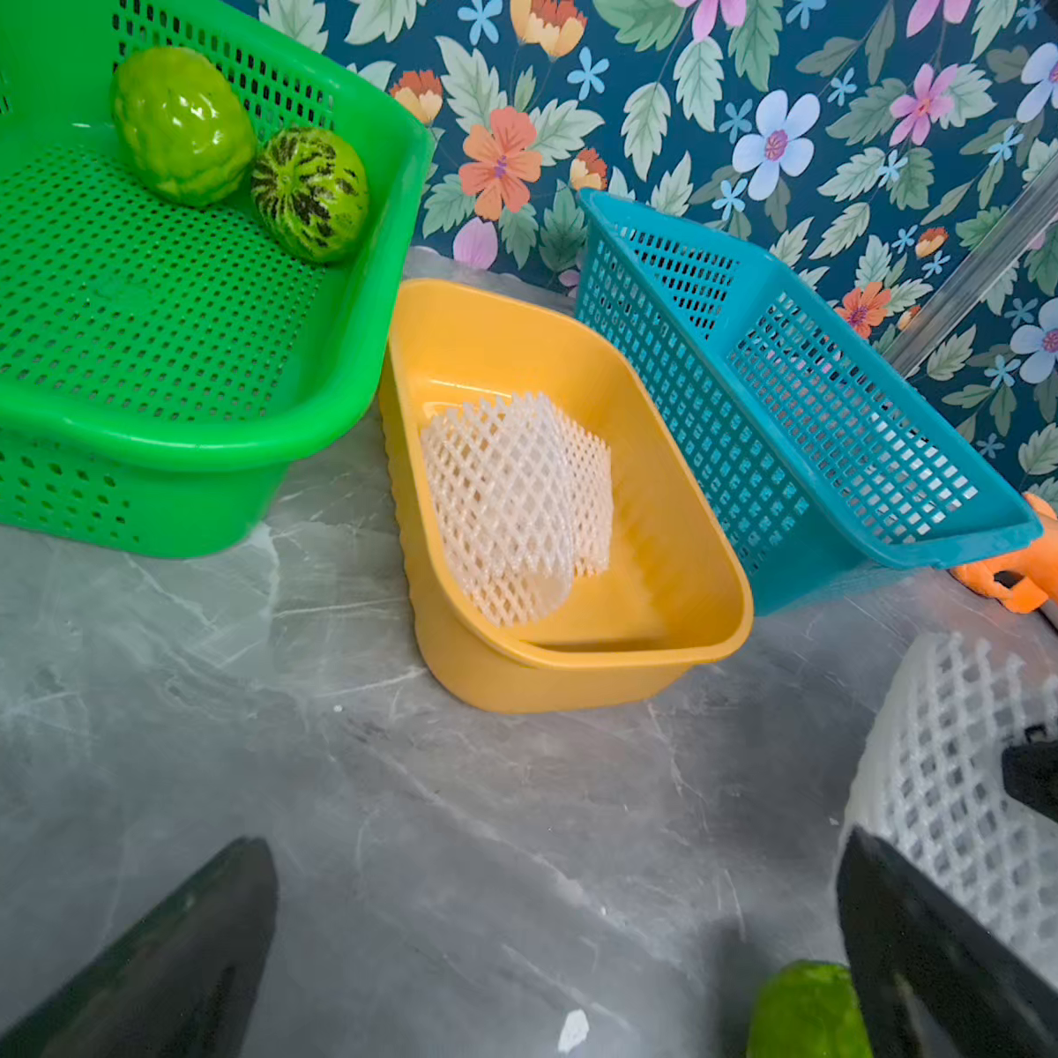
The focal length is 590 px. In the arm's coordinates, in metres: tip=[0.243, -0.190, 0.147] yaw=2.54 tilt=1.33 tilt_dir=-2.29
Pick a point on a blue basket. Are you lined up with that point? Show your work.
Blue basket: pixel (811, 519)
Going straight down, the gripper lands at: (375, 1036)
Error right in the image: about 0.163 m
Error up in the image: about 0.202 m
Image right, in the arm's axes = (cos(yaw), sin(yaw)) = (cos(2.54), sin(2.54)) = (-0.824, 0.566)
Image up, in the arm's axes = (-sin(yaw), cos(yaw)) = (-0.566, -0.824)
Move = error right * image right + error up * image up = 0.163 * (-0.824, 0.566) + 0.202 * (-0.566, -0.824) = (-0.249, -0.074) m
New position = tip + move = (0.243, -0.190) + (-0.249, -0.074) = (-0.006, -0.264) m
Distance to move = sqrt((-0.249)^2 + (-0.074)^2) = 0.260 m
Lined up (within 0.02 m)? 0.260 >= 0.02, so no
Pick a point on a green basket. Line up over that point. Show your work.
Green basket: pixel (41, 350)
Going straight down, the gripper lands at: (375, 1036)
Error right in the image: about -0.211 m
Error up in the image: about 0.221 m
Image right, in the arm's axes = (cos(yaw), sin(yaw)) = (cos(2.54), sin(2.54)) = (-0.824, 0.566)
Image up, in the arm's axes = (-sin(yaw), cos(yaw)) = (-0.566, -0.824)
Move = error right * image right + error up * image up = -0.211 * (-0.824, 0.566) + 0.221 * (-0.566, -0.824) = (0.049, -0.302) m
New position = tip + move = (0.243, -0.190) + (0.049, -0.302) = (0.292, -0.492) m
Distance to move = sqrt(0.049^2 + (-0.302)^2) = 0.306 m
Lined up before moving (within 0.02 m)? 0.306 >= 0.02, so no
